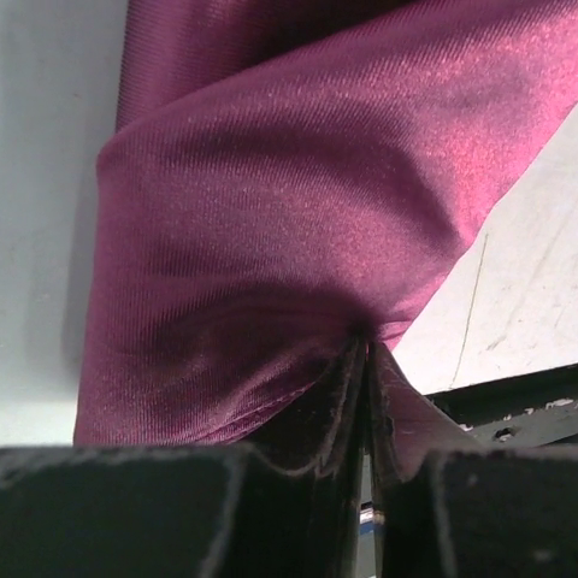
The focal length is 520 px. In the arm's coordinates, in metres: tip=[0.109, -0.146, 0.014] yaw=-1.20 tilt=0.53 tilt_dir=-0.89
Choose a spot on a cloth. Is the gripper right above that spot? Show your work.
Cloth: at (336, 125)
Spot straight below the gripper: (345, 331)
Offset right in the image ~ -0.008 m
Offset up in the image ~ 0.074 m
Image right, in the arm's axes = (cos(yaw), sin(yaw)) = (cos(-1.20), sin(-1.20)) = (0.362, -0.932)
Image up, in the arm's axes = (-sin(yaw), cos(yaw)) = (0.932, 0.362)
Move = offset right * image right + offset up * image up = -0.008 * (0.362, -0.932) + 0.074 * (0.932, 0.362) = (0.066, 0.034) m
Goal = tip + move = (0.109, -0.146) + (0.066, 0.034) = (0.175, -0.112) m
Length of the move = sqrt(0.066**2 + 0.034**2) = 0.074 m
Lined up (within 0.02 m)? 0.074 >= 0.02, so no
